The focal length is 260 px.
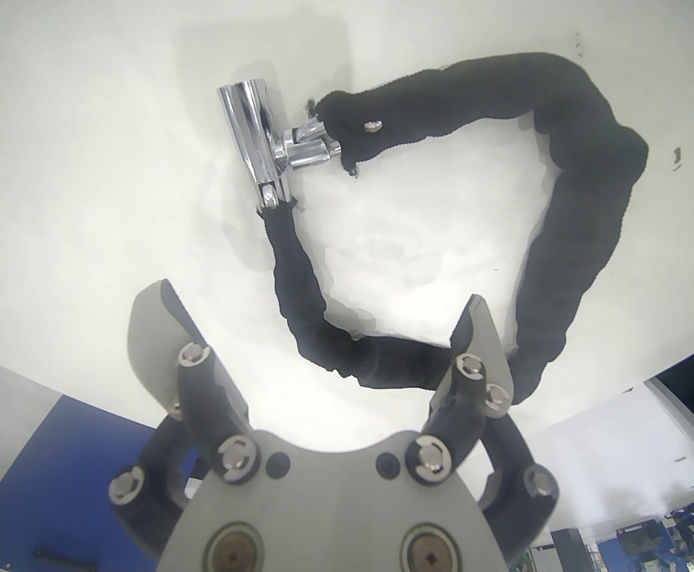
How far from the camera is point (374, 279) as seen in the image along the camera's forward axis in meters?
0.163

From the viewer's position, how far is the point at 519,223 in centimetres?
13.5

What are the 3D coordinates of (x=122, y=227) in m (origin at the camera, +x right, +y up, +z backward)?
(-0.127, 0.036, -0.148)

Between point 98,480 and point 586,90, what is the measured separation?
1.004 meters

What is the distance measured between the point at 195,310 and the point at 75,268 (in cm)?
8.4

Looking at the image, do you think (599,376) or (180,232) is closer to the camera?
(180,232)

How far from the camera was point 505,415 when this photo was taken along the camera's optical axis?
0.081 meters

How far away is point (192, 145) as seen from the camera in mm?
120

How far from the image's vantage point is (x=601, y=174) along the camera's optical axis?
0.099m

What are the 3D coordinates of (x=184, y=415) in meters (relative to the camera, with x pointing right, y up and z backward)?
(-0.042, -0.035, -0.070)

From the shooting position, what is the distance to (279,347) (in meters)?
0.210

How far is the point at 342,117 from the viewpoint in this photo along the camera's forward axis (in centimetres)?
9.3

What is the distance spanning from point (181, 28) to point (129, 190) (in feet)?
0.268

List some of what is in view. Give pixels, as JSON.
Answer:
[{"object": "chain sleeve", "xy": [379, 368]}]

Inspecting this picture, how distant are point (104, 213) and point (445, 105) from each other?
18.1 cm

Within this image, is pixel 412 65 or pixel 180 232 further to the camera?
pixel 180 232

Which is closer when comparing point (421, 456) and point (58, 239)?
point (421, 456)

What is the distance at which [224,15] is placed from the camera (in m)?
0.091
